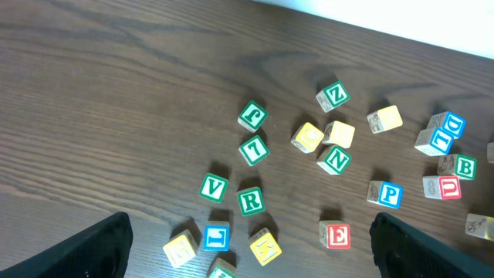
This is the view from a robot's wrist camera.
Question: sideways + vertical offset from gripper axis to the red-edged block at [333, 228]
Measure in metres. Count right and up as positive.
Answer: 0.110, -0.173

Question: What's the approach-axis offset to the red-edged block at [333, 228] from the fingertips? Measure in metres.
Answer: 0.167

